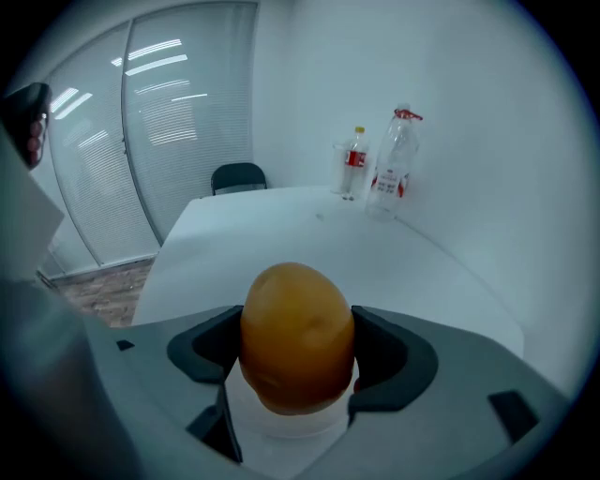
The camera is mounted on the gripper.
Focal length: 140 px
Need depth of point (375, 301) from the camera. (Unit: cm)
That's 17.1 cm.
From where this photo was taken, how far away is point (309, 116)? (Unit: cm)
Looks like 61.6 cm.
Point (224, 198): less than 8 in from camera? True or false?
False
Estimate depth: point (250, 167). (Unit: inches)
Roughly 44.7 in from the viewpoint.
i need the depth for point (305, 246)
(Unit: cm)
The camera is 26.6 cm from point (305, 246).
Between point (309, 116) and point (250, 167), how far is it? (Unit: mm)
About 712 mm, straight-line.
